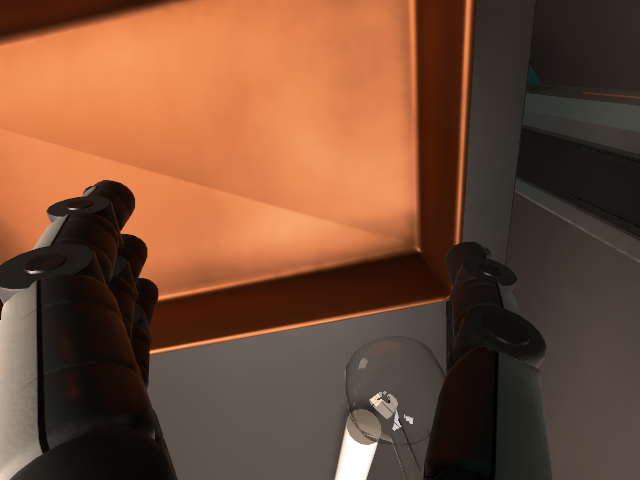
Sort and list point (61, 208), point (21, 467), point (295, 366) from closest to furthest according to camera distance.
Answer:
1. point (21, 467)
2. point (61, 208)
3. point (295, 366)

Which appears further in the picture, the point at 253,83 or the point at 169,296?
the point at 169,296

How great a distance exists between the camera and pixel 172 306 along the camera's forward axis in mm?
315

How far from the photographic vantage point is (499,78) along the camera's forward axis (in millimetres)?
220

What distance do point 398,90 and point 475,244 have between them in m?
0.160

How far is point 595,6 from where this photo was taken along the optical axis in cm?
63.9

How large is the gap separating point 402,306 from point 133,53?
11.16 inches

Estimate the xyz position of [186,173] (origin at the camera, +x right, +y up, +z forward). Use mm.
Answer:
(-116, 58, 262)

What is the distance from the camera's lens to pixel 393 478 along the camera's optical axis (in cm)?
59.1

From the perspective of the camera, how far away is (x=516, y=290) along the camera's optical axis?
1174 millimetres

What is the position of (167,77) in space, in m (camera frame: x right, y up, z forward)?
(-0.114, 0.122, 0.225)

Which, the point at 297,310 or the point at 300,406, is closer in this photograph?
the point at 297,310

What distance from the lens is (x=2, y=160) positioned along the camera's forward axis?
247mm

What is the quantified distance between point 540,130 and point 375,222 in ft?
1.624

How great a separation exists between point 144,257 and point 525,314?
1364 mm

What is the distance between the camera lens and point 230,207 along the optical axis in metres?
0.280

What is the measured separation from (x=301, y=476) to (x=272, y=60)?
669mm

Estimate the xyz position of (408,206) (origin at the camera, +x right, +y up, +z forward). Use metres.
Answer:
(0.086, 0.032, 0.291)

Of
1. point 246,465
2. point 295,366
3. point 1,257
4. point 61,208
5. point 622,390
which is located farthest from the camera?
point 622,390

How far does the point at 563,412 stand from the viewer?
104.9cm

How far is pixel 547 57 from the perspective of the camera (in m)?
0.790

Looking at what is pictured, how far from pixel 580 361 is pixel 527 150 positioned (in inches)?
28.44
